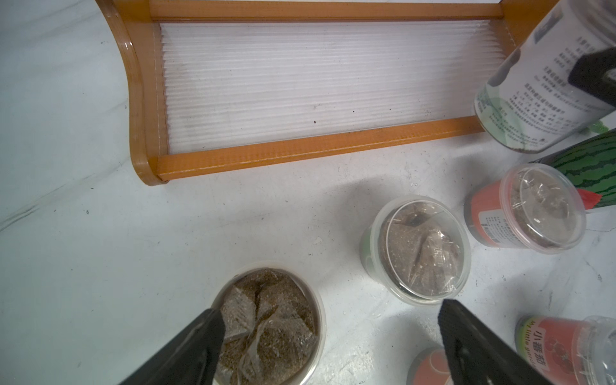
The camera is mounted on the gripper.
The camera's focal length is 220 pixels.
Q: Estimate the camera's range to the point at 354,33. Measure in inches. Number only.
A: 11.1
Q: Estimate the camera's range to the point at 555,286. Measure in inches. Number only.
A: 9.6
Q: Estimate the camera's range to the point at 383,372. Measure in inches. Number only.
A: 7.6
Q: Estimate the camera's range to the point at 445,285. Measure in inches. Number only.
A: 6.2
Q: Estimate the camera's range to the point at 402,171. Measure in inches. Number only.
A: 9.7
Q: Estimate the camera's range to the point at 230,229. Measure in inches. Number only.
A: 7.8
